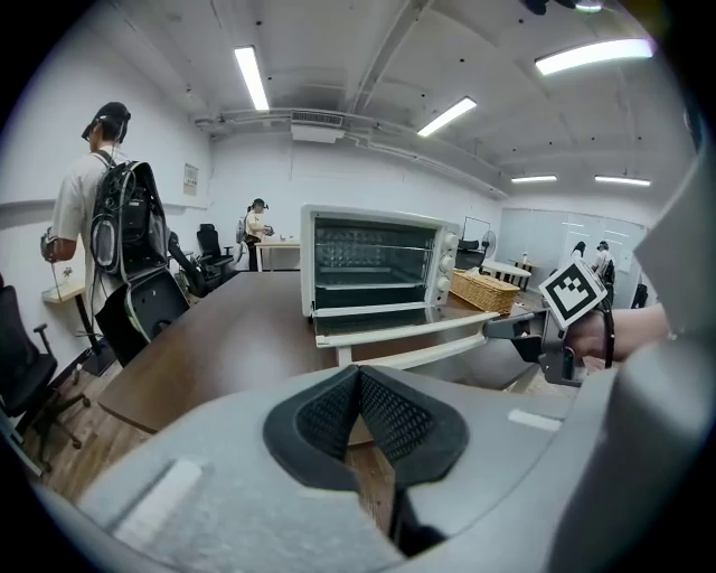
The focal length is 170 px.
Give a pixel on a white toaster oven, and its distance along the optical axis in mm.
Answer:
(378,264), 650 mm

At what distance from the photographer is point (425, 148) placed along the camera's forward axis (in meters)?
3.163

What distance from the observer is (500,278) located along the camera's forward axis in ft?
6.712

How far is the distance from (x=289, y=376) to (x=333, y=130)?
3.699 metres

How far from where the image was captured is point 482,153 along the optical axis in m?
3.348

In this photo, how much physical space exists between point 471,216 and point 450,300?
524.7 centimetres

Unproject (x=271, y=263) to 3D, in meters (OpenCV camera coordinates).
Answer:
(-1.924, -0.486, 3.514)

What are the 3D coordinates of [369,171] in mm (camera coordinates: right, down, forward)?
(269, -2557, 3383)

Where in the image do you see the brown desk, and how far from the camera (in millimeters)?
(212, 346), 268 millimeters

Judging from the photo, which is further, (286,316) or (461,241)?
(461,241)

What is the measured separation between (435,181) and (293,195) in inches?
138.57

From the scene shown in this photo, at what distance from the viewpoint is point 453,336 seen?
1.172 feet

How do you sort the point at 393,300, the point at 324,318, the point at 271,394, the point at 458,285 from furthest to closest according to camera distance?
the point at 458,285 → the point at 393,300 → the point at 324,318 → the point at 271,394

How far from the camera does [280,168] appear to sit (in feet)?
9.621

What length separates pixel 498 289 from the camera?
466 mm

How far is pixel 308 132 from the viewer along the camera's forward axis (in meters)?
2.467

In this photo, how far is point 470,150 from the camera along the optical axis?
10.664 feet

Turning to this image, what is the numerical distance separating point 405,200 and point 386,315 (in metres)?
4.102

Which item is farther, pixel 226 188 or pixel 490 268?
pixel 226 188
